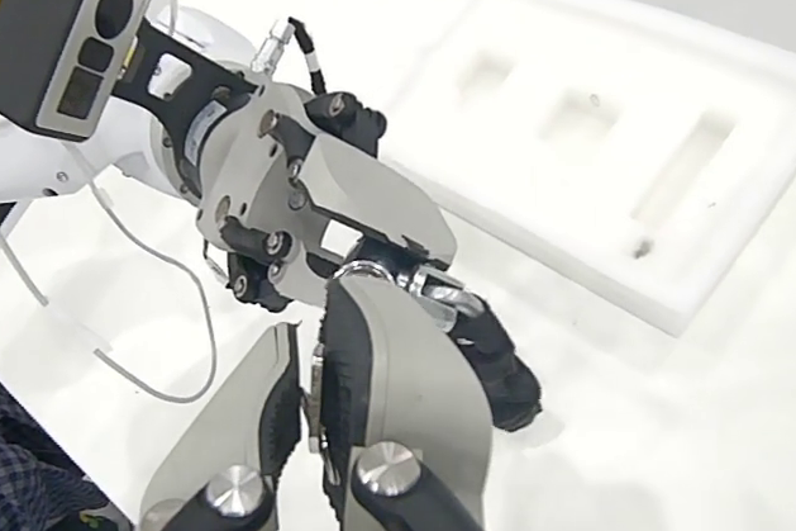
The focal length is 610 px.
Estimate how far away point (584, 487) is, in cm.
41.0
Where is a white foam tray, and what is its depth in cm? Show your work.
Location: (625, 141)
Edges: (527, 254), (666, 12)
Apparent size = √((666 − 527)² + (254 − 12)²) = 279 px
Physical size ≈ 21.9 cm
Depth = focal length × physical size / apparent size = 610 × 21.9 / 279 = 47.9 cm
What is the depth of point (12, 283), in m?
0.688
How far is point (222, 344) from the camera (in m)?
0.554
